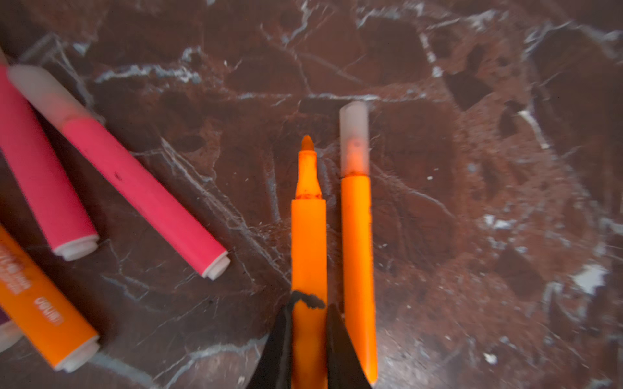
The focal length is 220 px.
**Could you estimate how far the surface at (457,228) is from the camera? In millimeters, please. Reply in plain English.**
The surface at (457,228) sits 127 millimeters from the camera.

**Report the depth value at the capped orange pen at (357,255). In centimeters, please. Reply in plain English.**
The capped orange pen at (357,255) sits 10.9 centimeters from the camera.

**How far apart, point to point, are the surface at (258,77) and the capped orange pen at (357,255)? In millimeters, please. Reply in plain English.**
Taking depth into account, the surface at (258,77) and the capped orange pen at (357,255) are 107 millimeters apart.

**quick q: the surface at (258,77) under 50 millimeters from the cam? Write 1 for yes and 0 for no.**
0

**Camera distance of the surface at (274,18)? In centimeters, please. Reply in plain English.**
In this image, the depth of the surface at (274,18) is roughly 12.9 centimeters.

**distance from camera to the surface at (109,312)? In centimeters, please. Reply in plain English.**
The surface at (109,312) sits 11.0 centimeters from the camera.

